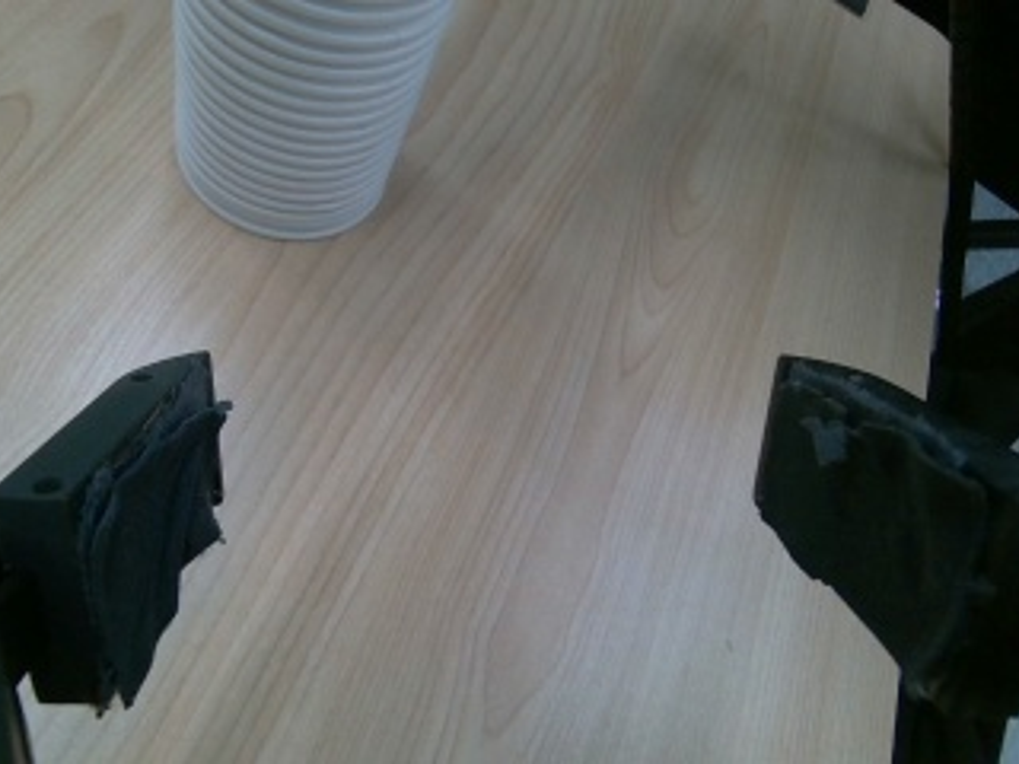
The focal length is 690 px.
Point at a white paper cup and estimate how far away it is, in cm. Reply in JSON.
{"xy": [300, 71], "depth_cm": 17.0}
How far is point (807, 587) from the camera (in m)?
0.234
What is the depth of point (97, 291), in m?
0.205
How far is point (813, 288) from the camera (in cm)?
29.6
